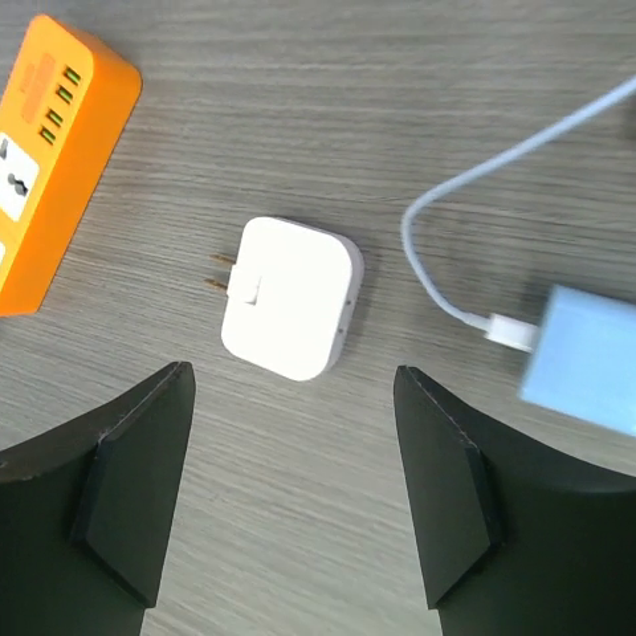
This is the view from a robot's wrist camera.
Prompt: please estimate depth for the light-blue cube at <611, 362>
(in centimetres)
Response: That's 16.5 cm.

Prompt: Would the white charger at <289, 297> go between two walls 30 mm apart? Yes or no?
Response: no

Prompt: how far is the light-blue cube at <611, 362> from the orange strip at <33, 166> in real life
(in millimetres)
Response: The distance is about 264 mm.

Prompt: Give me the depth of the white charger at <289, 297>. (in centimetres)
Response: About 22.2 cm.

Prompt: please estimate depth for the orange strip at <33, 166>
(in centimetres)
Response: It's roughly 25.4 cm from the lens.

